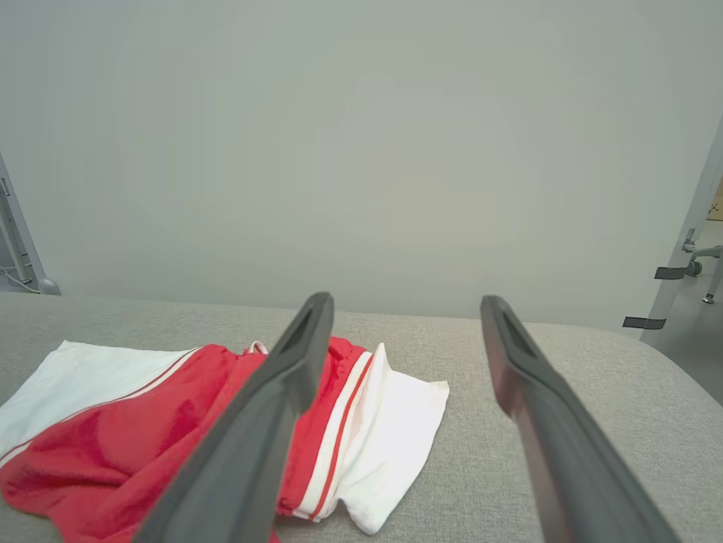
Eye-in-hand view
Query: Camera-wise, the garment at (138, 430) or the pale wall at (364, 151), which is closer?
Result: The garment.
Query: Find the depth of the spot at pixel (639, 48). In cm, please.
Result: 42 cm.
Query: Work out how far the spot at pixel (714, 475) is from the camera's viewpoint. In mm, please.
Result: 243 mm.
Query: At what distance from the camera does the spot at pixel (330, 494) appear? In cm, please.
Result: 22 cm.
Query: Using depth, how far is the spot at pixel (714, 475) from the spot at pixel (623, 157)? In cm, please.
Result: 40 cm.
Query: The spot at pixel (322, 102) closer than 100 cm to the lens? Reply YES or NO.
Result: YES.
